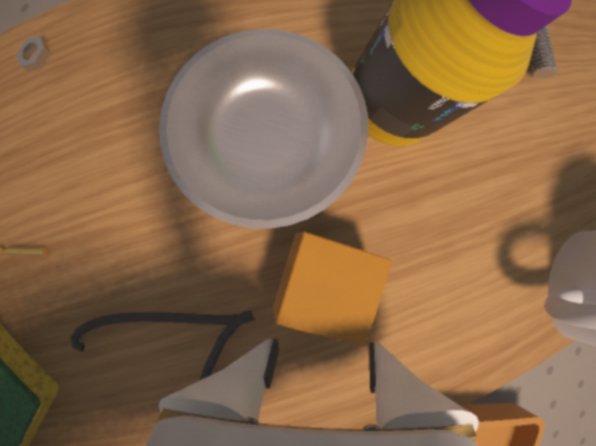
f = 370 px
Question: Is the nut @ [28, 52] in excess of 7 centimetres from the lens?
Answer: Yes.

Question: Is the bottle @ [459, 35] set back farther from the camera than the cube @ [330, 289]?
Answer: No.

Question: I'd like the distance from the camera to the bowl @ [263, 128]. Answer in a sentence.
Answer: The bowl @ [263, 128] sits 16.0 centimetres from the camera.

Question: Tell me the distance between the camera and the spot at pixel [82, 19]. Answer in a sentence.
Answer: In this image, the depth of the spot at pixel [82, 19] is roughly 15.7 centimetres.

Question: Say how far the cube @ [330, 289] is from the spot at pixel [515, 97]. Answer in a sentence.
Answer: A straight line from the cube @ [330, 289] to the spot at pixel [515, 97] would be 15.5 centimetres long.

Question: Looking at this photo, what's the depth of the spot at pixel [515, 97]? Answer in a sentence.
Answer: Measured from the camera, the spot at pixel [515, 97] is 17.9 centimetres away.

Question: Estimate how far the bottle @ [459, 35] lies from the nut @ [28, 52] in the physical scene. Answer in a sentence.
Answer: The distance separating the nut @ [28, 52] and the bottle @ [459, 35] is roughly 20.4 centimetres.

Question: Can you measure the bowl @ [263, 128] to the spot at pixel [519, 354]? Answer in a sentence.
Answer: The vector from the bowl @ [263, 128] to the spot at pixel [519, 354] has a length of 18.0 centimetres.

